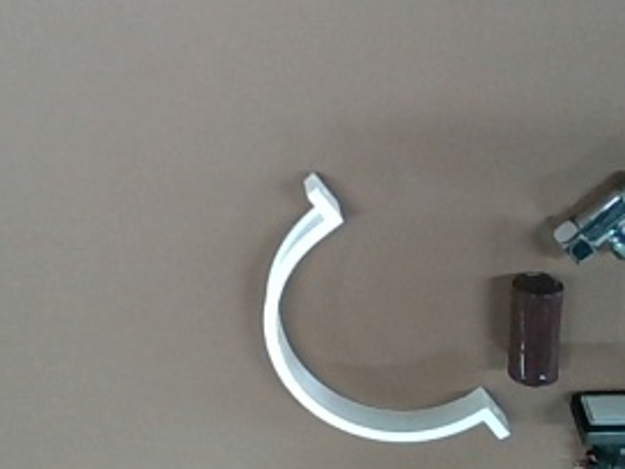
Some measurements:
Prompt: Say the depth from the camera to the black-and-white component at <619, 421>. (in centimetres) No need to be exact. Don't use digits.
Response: Fifty-four centimetres.

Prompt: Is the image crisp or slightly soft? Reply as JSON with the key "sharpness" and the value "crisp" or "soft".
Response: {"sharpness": "soft"}

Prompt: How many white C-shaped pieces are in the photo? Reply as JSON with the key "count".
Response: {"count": 1}

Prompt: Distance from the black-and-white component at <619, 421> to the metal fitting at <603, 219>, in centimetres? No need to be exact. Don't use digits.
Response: Thirteen centimetres.

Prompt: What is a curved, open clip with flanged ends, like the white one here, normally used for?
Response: Probably holding a pipe or similar round object

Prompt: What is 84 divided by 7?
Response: Twelve

